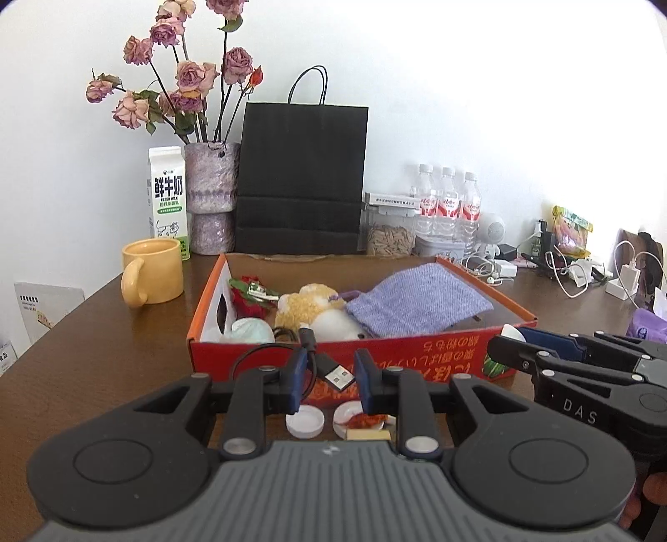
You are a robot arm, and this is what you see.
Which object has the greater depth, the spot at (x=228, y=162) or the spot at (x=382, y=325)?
spot at (x=228, y=162)

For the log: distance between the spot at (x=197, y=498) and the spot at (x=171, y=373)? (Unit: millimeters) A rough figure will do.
270

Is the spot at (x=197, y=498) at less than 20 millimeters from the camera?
No.

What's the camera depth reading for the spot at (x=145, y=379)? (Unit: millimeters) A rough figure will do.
252

